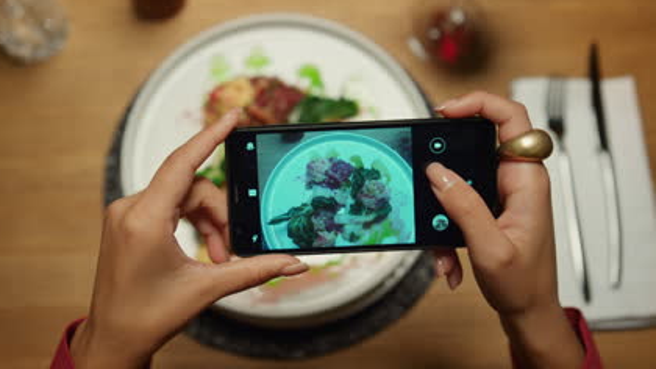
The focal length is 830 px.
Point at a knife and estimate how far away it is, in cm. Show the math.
Position in the image: (608, 175)
Endpoints: (592, 44), (617, 285)
Apparent span = √((617 − 592)² + (285 − 44)²) = 242 px
Physical span ≈ 20.0 cm
Distance = focal length × physical span ÷ apparent span = 830 × 20.0 ÷ 242 = 68.6 cm
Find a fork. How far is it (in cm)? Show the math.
Position in the image: (567, 180)
Endpoints: (552, 78), (586, 302)
Apparent span = √((586 − 552)² + (302 − 78)²) = 227 px
Physical span ≈ 19.5 cm
Distance = focal length × physical span ÷ apparent span = 830 × 19.5 ÷ 227 = 71.3 cm
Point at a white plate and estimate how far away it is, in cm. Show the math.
Position in the image: (283, 61)
Endpoints: (230, 24), (336, 308)
Apparent span = √((336 − 230)² + (308 − 24)²) = 303 px
Physical span ≈ 26.5 cm
Distance = focal length × physical span ÷ apparent span = 830 × 26.5 ÷ 303 = 72.6 cm
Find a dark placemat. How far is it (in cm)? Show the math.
Position in the image: (288, 338)
Endpoints: (106, 204), (372, 335)
Apparent span = √((372 − 106)² + (335 − 204)²) = 297 px
Physical span ≈ 24.4 cm
Distance = focal length × physical span ÷ apparent span = 830 × 24.4 ÷ 297 = 68.2 cm
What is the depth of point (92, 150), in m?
0.742
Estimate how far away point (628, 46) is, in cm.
75.2
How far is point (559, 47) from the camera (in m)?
0.753
